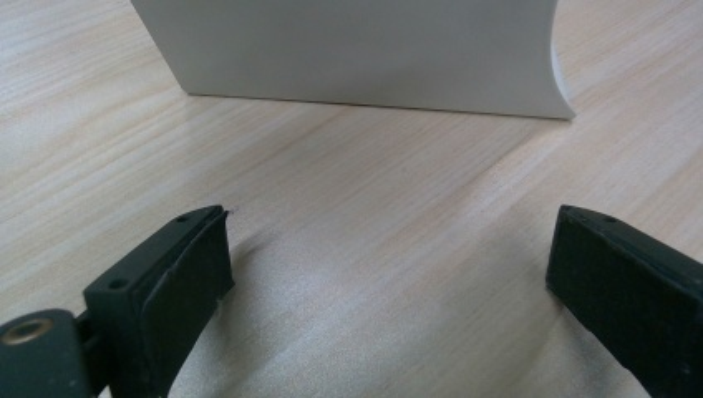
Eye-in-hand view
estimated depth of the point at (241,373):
9.2cm
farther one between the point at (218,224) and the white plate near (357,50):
The white plate near (357,50)
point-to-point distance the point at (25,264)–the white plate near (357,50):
12.0cm
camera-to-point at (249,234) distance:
11.0cm
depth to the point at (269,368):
9.3cm
